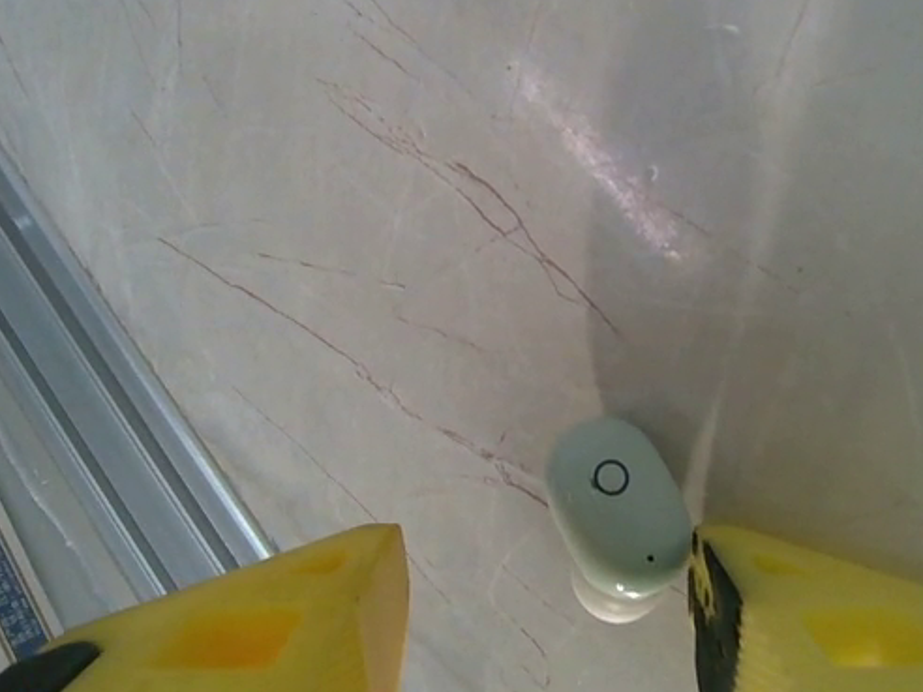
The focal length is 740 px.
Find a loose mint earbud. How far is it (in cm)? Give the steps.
Pixel: (616, 531)
Opposite edges: (593, 419), (649, 612)
Size in pixels = √((649 − 593)² + (612 − 419)²) = 201 px
Real size ≈ 2.6 cm
Distance = focal length × real size ÷ size in pixels = 740 × 2.6 ÷ 201 = 9.6 cm
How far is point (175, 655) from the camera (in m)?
0.07
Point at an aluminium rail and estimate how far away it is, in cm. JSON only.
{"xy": [59, 342], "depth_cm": 17.6}
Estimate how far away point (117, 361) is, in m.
0.16
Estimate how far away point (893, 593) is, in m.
0.07
